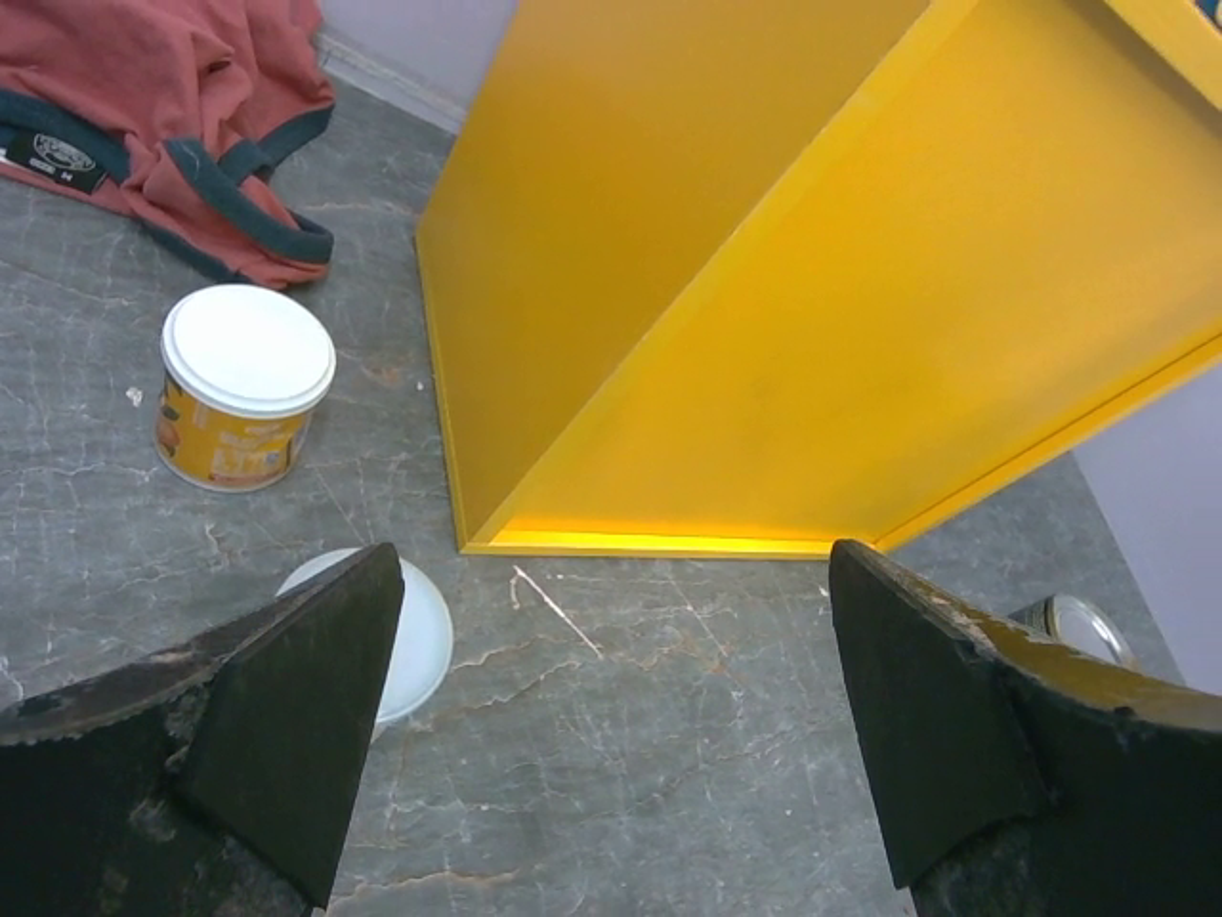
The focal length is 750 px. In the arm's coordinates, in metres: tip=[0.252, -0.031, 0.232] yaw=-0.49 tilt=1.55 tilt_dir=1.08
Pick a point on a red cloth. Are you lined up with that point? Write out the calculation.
Red cloth: pixel (180, 85)
Where the gripper would land if lowered straight down: (334, 804)
Error right in the picture ≈ -0.166 m
Error up in the picture ≈ 0.303 m
Picture right, in the arm's axes = (cos(yaw), sin(yaw)) = (cos(-0.49), sin(-0.49)) = (0.882, -0.471)
Picture up, in the arm's axes = (-sin(yaw), cos(yaw)) = (0.471, 0.882)
Move = error right · picture right + error up · picture up = -0.166 · (0.882, -0.471) + 0.303 · (0.471, 0.882) = (-0.004, 0.345) m
Goal = tip + move = (0.252, -0.031) + (-0.004, 0.345) = (0.248, 0.314) m
Length of the move = √((-0.004)² + 0.345²) = 0.345 m
Lined up (within 0.02 m)? 0.345 ≥ 0.02, so no
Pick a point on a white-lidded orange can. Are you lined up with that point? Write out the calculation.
White-lidded orange can: pixel (249, 358)
Where the gripper would land if lowered straight down: (334, 804)
Error right in the picture ≈ -0.087 m
Error up in the picture ≈ 0.145 m
Picture right, in the arm's axes = (cos(yaw), sin(yaw)) = (cos(-0.49), sin(-0.49)) = (0.882, -0.471)
Picture up, in the arm's axes = (-sin(yaw), cos(yaw)) = (0.471, 0.882)
Move = error right · picture right + error up · picture up = -0.087 · (0.882, -0.471) + 0.145 · (0.471, 0.882) = (-0.008, 0.169) m
Goal = tip + move = (0.252, -0.031) + (-0.008, 0.169) = (0.244, 0.138) m
Length of the move = √((-0.008)² + 0.169²) = 0.169 m
Lined up (within 0.02 m)? 0.169 ≥ 0.02, so no
